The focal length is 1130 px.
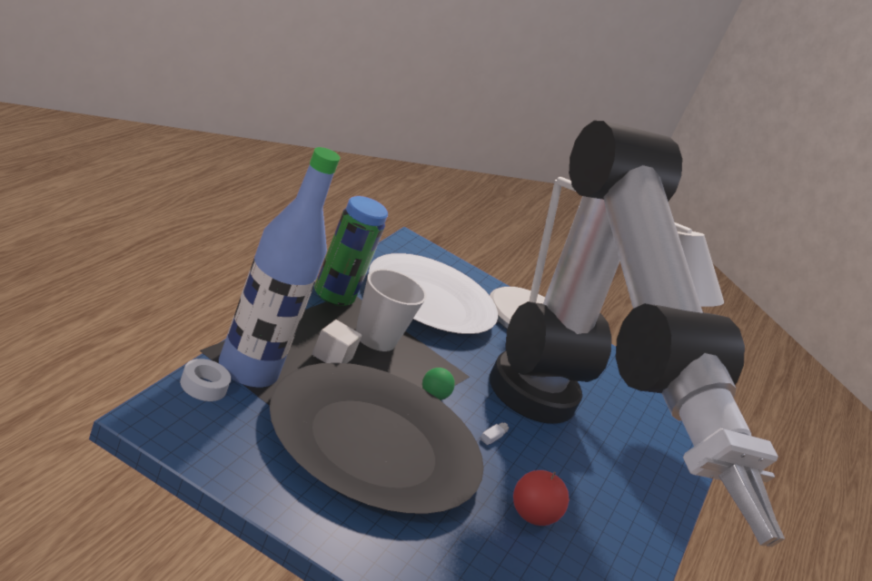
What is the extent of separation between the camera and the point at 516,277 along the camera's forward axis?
4.123 metres

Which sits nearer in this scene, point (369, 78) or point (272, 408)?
point (272, 408)

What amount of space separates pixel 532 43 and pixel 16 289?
244.3 centimetres

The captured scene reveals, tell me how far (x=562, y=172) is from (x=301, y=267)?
12.851 feet

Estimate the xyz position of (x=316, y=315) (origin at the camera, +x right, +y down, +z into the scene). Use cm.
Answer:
(-16.4, 3.4, 154.8)

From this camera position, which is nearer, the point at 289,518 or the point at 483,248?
the point at 289,518

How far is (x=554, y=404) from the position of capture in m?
1.518

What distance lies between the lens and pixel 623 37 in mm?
4787

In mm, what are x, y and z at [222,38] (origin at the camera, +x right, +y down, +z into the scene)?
(-755, -890, 3989)

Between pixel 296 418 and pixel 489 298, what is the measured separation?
50.7 cm

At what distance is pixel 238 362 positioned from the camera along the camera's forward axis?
1.341m

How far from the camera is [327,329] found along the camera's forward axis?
144.9cm

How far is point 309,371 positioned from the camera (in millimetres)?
1394

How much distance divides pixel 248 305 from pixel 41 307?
1.782 metres

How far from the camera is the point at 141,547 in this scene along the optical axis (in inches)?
92.16

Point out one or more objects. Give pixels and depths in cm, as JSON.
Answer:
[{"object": "plate", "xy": [376, 438], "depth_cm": 135.4}, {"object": "block", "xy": [336, 343], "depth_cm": 144.0}]

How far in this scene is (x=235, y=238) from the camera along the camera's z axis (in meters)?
3.589
